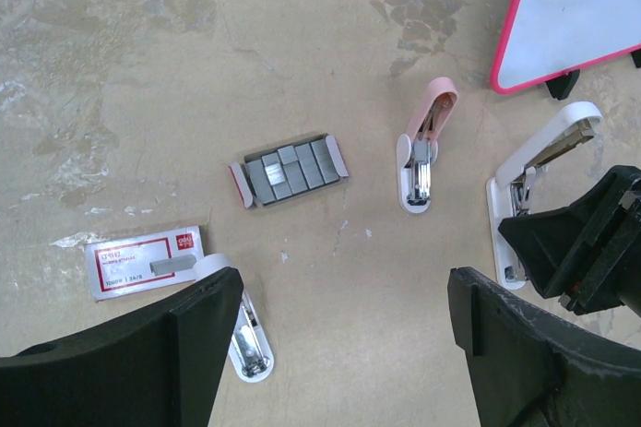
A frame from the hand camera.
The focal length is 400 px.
true width of the red-and-white box sleeve (centimetres): 3.5
the staples located at x=289, y=169 to the pink mini stapler located at x=422, y=146 dist (centimetres): 11.1
further back: the pink mini stapler or the red-and-white box sleeve: pink mini stapler
sensor-to-staples distance (centimetres): 30.4
